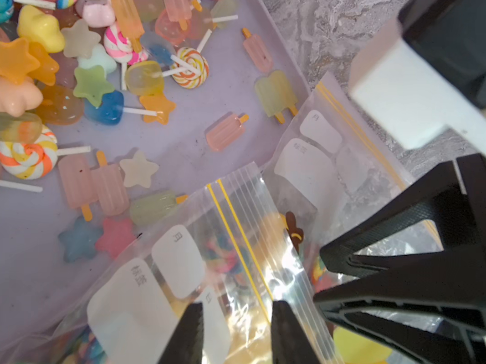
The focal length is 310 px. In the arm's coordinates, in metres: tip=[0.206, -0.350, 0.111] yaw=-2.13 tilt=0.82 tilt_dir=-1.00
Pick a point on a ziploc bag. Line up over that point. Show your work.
Ziploc bag: at (216, 255)
Going straight down, the gripper lands at: (195, 289)
Gap right in the image ≈ 0.011 m
Gap up in the image ≈ 0.013 m
Image right, in the arm's axes = (cos(yaw), sin(yaw)) = (cos(-2.13), sin(-2.13)) = (-0.531, -0.848)
Image up, in the arm's axes = (-sin(yaw), cos(yaw)) = (0.848, -0.531)
Move = gap right × image right + gap up × image up = 0.011 × (-0.531, -0.848) + 0.013 × (0.848, -0.531) = (0.005, -0.016) m
Target = tip + move = (0.206, -0.350) + (0.005, -0.016) = (0.211, -0.366) m
Length of the move = √(0.005² + (-0.016)²) = 0.017 m
Lined up before the move (within 0.02 m)? 0.017 < 0.02, so yes
